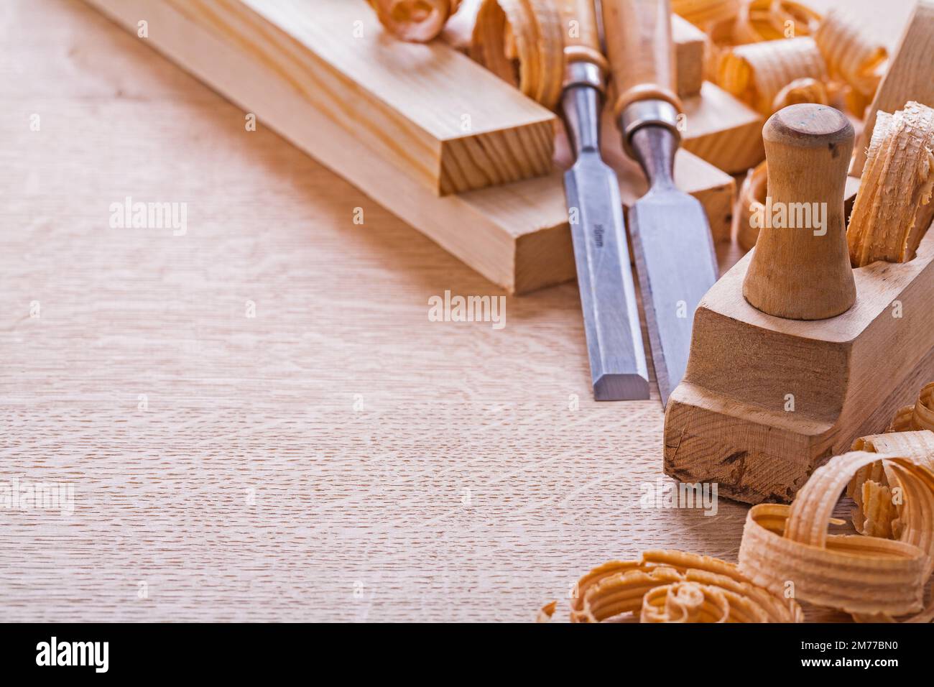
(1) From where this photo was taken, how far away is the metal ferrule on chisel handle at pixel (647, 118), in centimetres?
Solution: The camera is 65.7 cm from the metal ferrule on chisel handle at pixel (647, 118).
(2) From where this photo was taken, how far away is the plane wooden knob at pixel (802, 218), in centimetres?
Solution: The camera is 52.0 cm from the plane wooden knob at pixel (802, 218).
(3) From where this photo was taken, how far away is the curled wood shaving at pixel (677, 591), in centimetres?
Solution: The camera is 51.1 cm from the curled wood shaving at pixel (677, 591).
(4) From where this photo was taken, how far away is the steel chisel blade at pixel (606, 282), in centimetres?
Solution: The camera is 62.0 cm from the steel chisel blade at pixel (606, 282).
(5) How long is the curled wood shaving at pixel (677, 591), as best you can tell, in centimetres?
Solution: I'd say 6.4 cm.
